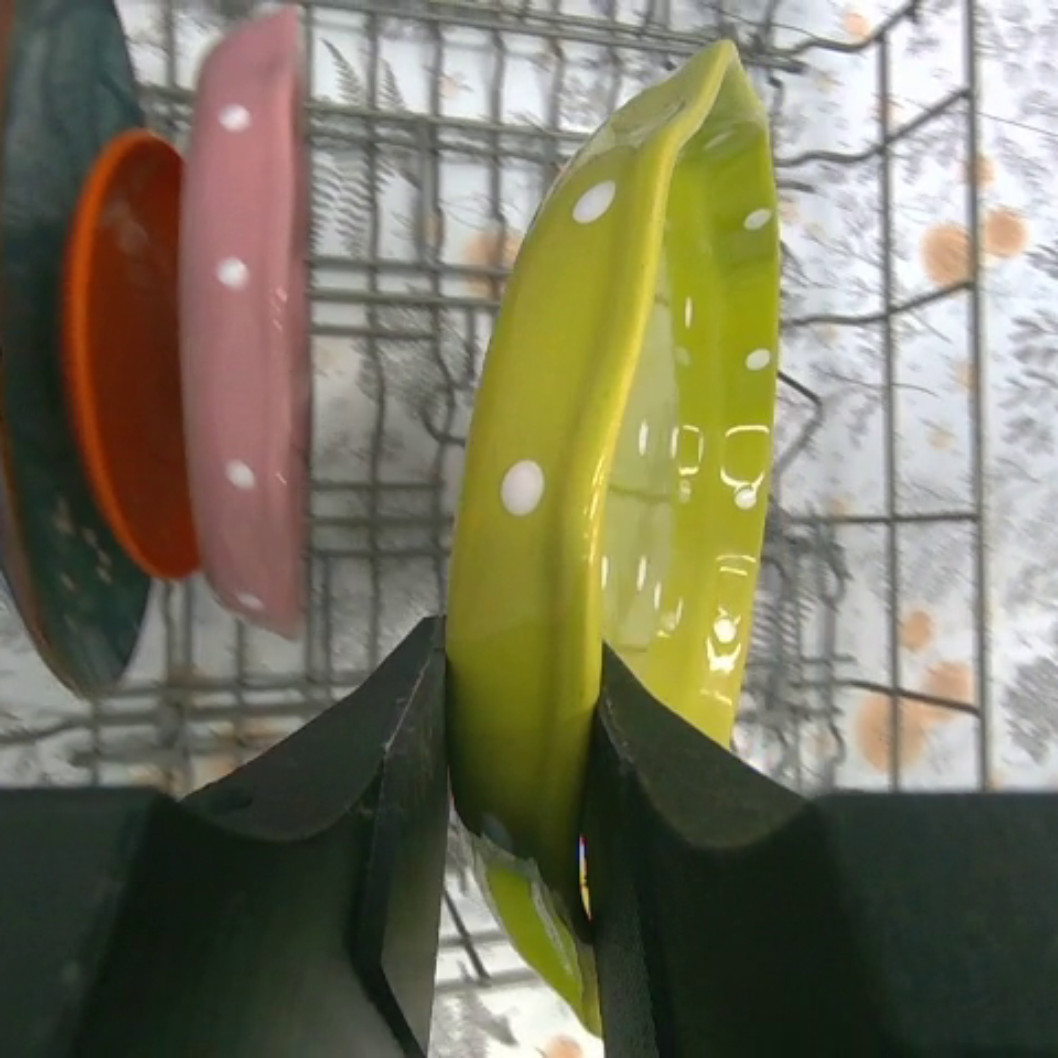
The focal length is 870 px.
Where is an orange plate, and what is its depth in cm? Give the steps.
Position in the image: (122, 263)
Edge pixels: (118, 138), (137, 563)
Apparent size = √((137 - 118)² + (563 - 138)²) = 425 px
True size ≈ 12.6 cm
Depth = focal length · true size / apparent size = 870 · 12.6 / 425 = 25.8 cm
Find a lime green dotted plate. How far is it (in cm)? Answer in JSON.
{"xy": [567, 501], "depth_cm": 10.5}
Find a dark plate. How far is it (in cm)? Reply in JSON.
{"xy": [73, 93], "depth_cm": 22.2}
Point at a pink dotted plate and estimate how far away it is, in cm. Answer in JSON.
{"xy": [243, 351], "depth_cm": 19.8}
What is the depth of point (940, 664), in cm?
47.4
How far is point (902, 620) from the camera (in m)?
0.468
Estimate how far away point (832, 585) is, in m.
0.456
